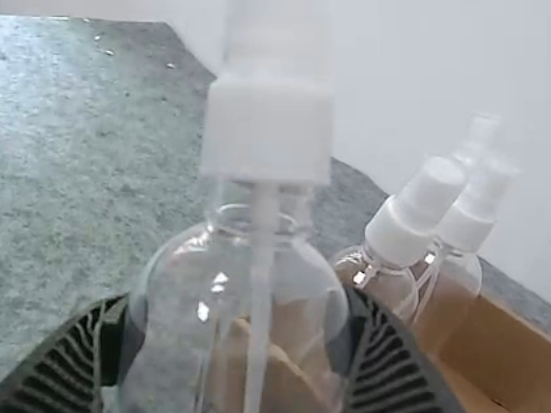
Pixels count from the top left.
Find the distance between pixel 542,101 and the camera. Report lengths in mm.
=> 460 mm, roughly.
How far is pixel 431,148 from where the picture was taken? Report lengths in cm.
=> Somewhere near 52.9 cm.
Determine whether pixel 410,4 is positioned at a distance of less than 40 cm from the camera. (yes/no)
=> no
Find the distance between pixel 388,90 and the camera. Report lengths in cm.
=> Somewhere near 53.6 cm.
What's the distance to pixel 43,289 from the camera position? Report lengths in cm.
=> Approximately 28.8 cm.
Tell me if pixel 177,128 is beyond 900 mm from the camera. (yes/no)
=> no
